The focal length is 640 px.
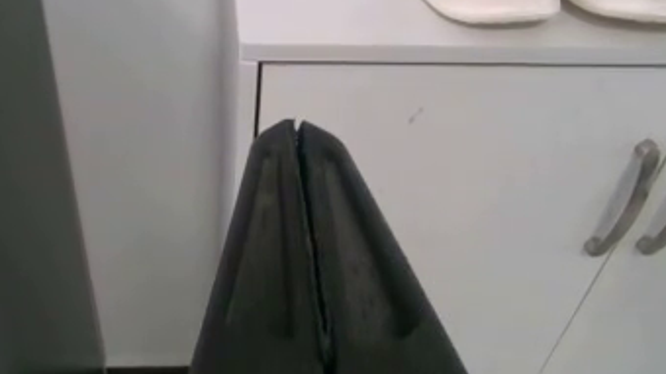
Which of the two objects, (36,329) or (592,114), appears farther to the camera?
(36,329)

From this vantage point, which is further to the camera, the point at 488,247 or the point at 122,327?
the point at 122,327

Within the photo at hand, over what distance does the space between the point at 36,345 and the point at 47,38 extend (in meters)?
0.261

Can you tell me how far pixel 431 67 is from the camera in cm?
31.4

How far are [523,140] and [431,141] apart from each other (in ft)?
0.162

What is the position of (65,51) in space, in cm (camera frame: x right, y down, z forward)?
(-23.8, -12.0, 53.9)

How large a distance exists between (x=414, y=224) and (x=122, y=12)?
317mm

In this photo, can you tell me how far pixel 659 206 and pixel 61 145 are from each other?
489 millimetres

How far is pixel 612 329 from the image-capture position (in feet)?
1.642

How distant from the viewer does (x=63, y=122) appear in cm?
58.8

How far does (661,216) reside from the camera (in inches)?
16.16

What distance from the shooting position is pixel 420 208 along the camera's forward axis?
37.7cm

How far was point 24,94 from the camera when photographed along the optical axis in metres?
0.455

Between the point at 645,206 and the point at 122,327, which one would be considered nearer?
the point at 645,206

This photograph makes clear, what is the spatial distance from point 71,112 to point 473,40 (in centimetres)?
41.3

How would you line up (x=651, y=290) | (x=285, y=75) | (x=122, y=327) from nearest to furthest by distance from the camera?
(x=285, y=75) → (x=651, y=290) → (x=122, y=327)

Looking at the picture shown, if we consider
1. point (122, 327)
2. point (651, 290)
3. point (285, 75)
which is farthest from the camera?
point (122, 327)

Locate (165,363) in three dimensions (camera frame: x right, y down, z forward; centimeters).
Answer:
(-22.4, 23.5, 83.3)

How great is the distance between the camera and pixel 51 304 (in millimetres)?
547

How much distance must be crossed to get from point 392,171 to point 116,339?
62.0 cm

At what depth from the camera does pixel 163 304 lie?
80.3 centimetres

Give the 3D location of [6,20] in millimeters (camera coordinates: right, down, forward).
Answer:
(-224, -115, 410)

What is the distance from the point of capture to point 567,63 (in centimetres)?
32.2
